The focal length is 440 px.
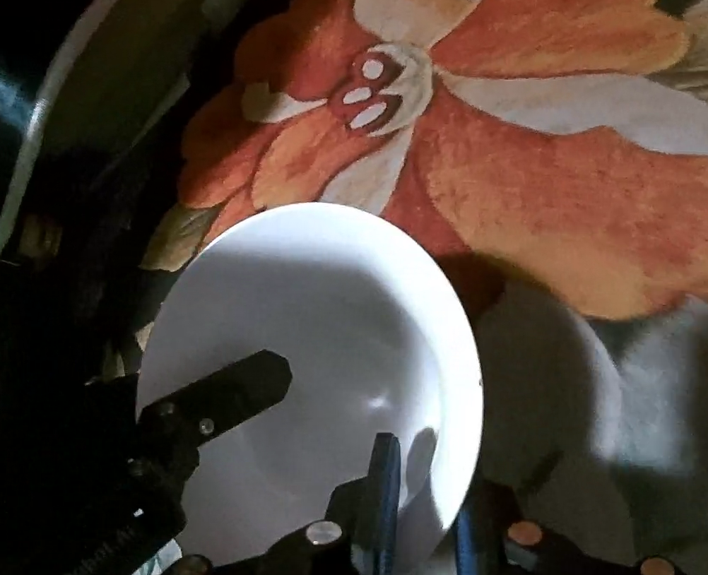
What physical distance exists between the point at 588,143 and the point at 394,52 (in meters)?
0.13

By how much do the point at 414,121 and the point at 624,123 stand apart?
100 mm

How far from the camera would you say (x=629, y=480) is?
0.11 metres

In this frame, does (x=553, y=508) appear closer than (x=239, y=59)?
Yes

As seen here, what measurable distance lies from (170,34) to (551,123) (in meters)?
0.36

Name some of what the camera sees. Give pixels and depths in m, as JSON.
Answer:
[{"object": "floral cloth", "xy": [567, 179], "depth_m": 0.153}, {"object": "plate", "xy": [312, 363], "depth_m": 0.163}]

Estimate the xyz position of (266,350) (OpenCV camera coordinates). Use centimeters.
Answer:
(-3.1, 2.1, 15.0)

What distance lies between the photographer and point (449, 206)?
0.18 m

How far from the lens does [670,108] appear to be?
133mm

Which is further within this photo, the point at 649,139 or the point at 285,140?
the point at 285,140

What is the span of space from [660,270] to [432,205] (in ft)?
0.32

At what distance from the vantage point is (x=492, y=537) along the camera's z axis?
0.241 ft

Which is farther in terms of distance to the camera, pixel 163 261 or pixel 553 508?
pixel 163 261

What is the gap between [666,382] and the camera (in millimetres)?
115

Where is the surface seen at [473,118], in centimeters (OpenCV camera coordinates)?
(5.2, -8.0, 18.6)

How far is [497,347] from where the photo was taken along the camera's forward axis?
0.506 ft

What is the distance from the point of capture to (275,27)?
31.5 cm

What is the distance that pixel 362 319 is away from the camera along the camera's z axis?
0.15 meters
